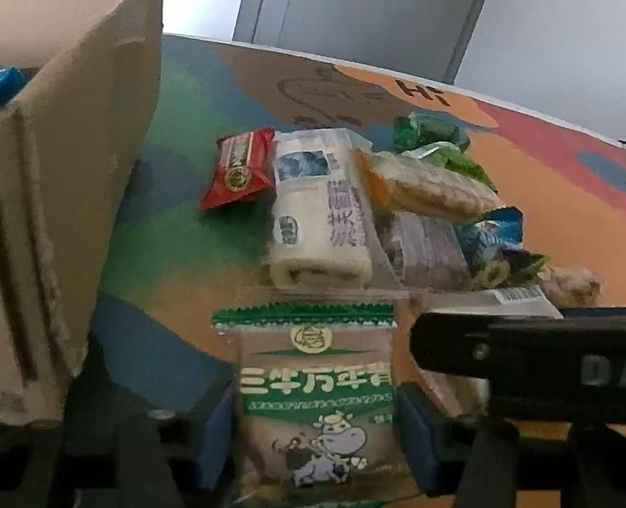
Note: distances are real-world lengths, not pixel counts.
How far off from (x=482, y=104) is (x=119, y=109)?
0.454m

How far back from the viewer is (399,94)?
0.479m

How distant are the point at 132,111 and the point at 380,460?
0.160 meters

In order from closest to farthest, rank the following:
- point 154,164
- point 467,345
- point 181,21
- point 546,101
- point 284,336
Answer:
point 467,345 < point 284,336 < point 154,164 < point 546,101 < point 181,21

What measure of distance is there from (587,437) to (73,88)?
0.132 meters

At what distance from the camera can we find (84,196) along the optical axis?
0.437 ft

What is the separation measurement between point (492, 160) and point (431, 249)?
0.215 m

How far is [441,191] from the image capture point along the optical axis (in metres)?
0.263

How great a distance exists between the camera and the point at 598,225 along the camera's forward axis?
373mm

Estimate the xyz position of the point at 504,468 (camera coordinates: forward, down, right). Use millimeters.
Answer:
(80, 36, 32)

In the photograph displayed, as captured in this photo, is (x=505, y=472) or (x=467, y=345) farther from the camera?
(x=467, y=345)

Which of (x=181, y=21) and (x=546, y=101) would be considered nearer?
(x=546, y=101)

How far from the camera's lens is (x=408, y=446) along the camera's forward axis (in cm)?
12.5

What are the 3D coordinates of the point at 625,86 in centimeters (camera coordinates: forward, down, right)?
(111.8, -42.6, 77.8)

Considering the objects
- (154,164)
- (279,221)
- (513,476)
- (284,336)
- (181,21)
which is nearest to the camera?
(513,476)

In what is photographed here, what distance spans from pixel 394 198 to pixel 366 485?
15.0 cm

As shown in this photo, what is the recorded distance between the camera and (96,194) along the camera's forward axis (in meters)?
0.148

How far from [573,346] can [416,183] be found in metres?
0.161

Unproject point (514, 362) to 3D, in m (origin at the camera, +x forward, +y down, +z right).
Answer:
(0.119, 0.026, 0.048)

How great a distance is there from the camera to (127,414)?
156mm

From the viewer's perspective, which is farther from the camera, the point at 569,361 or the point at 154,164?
the point at 154,164

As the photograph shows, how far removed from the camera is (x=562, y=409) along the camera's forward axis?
10.5 cm

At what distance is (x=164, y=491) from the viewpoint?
0.073 metres
